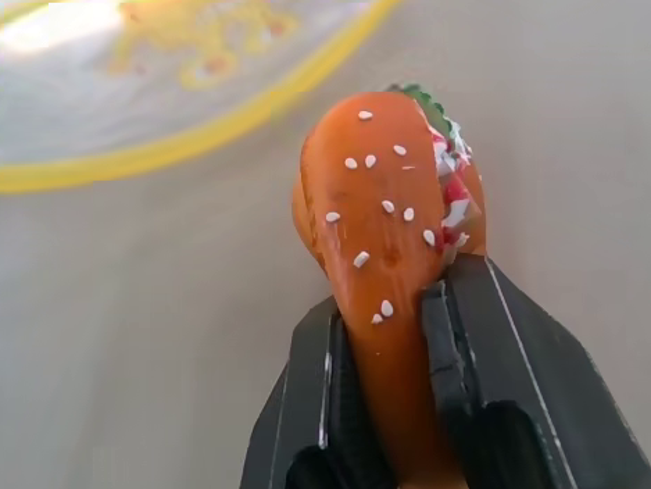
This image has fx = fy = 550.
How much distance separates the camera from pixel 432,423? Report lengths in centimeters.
Around 6.9 cm.
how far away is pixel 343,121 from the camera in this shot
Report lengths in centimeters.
The depth is 8.1 cm.
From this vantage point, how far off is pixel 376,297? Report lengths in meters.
Its depth is about 0.072 m.
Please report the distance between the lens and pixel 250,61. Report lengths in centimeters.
The depth is 17.7 cm.
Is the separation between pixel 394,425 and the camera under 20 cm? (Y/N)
Y
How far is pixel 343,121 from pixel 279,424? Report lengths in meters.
Roughly 0.043 m in a straight line.
